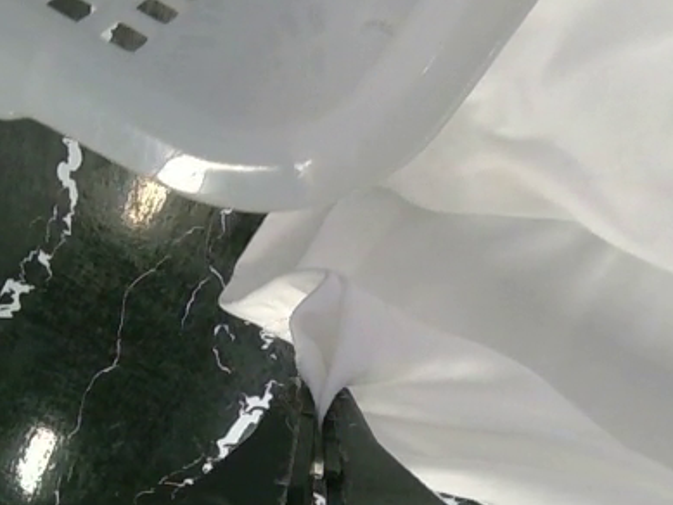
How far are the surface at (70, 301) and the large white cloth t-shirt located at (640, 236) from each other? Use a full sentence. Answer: distance from the surface at (70, 301) to the large white cloth t-shirt located at (640, 236) is roughly 20.9 cm
